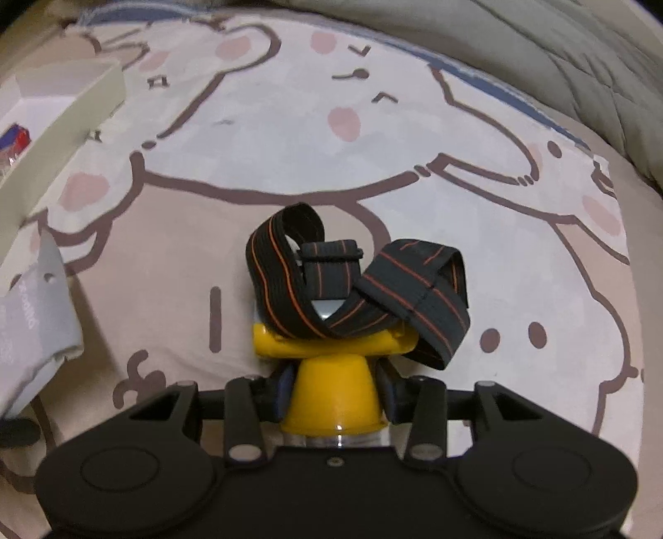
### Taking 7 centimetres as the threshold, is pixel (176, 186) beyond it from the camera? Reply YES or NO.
YES

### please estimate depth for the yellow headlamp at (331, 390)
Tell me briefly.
The yellow headlamp at (331, 390) lies at roughly 10.4 centimetres from the camera.

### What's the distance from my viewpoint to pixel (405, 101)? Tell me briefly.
The distance from the camera to pixel (405, 101) is 25.4 centimetres.

